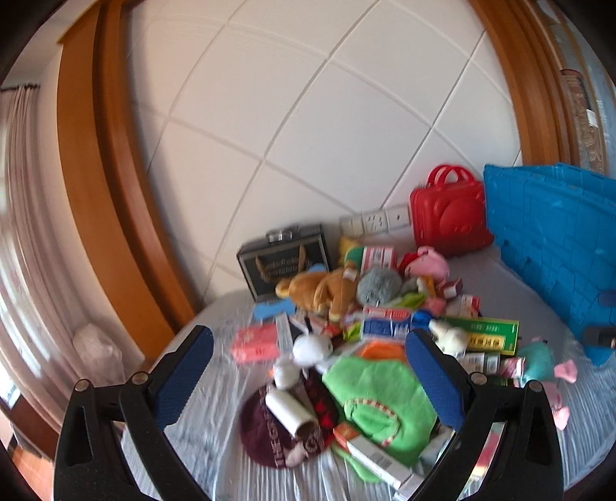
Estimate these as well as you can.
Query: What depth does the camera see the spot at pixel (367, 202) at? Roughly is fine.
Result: About 30 inches
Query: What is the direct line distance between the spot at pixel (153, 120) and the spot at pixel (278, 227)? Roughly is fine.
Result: About 26 inches
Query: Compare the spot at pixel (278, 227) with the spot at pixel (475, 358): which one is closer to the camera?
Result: The spot at pixel (475, 358)
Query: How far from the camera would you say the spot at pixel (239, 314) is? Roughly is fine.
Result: About 29 inches
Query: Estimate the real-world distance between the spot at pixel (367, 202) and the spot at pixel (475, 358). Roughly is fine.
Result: About 24 inches
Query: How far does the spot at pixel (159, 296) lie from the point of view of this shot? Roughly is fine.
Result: About 31 inches
